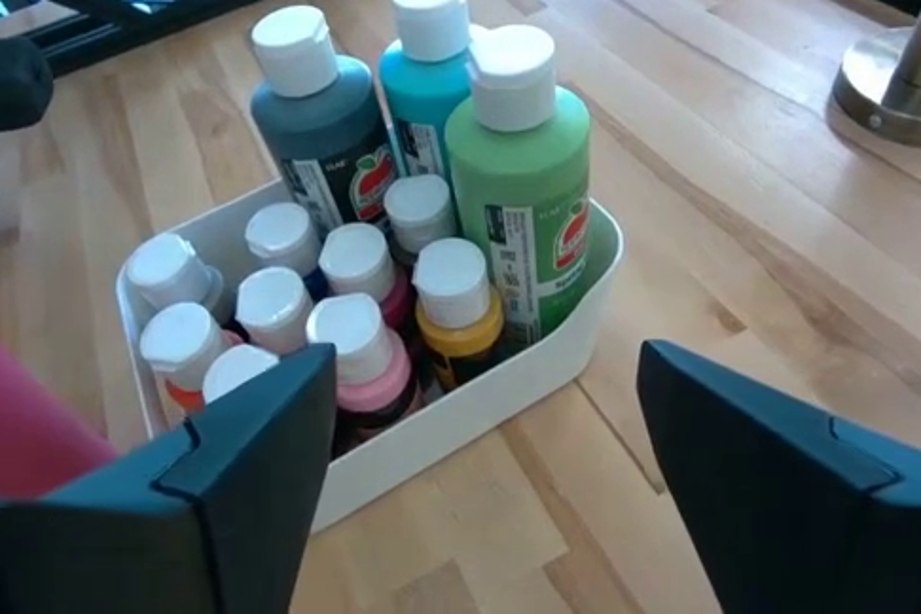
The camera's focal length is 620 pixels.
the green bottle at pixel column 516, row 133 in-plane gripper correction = 1.2 cm to the right / 2.6 cm up
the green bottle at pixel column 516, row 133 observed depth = 19.9 cm
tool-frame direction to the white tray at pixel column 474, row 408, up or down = down
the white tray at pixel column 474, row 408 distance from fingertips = 15.6 cm
